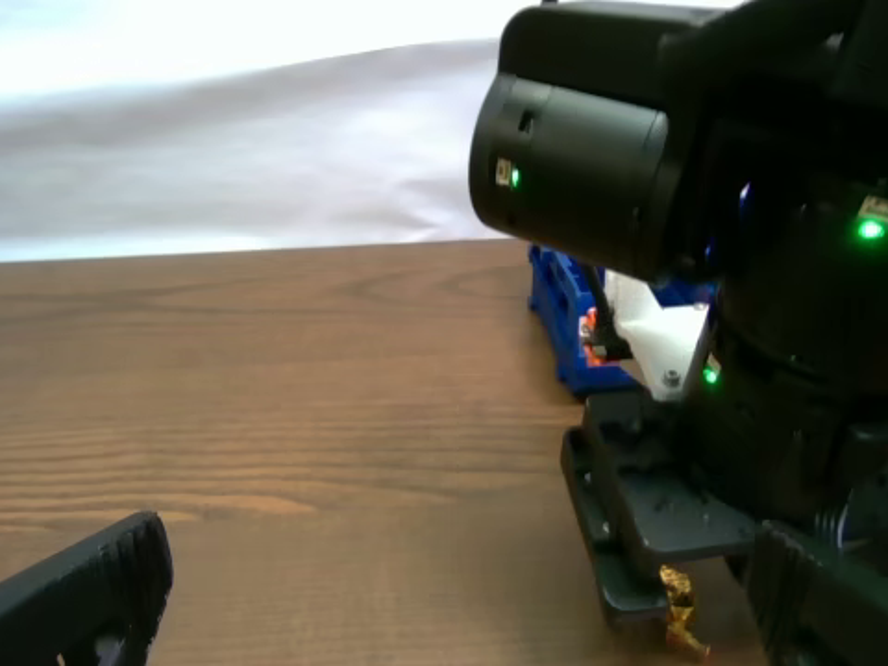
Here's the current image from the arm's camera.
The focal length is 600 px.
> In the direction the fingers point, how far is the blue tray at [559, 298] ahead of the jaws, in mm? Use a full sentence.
The axial distance from the jaws to the blue tray is 297 millimeters.
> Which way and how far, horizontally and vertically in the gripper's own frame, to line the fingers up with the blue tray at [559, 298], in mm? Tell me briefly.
Go 55 millimeters to the right and 81 millimeters down.
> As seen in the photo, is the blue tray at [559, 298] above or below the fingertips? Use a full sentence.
The blue tray at [559, 298] appears above the fingertips in the photo.
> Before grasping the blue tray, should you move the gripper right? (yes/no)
Yes.
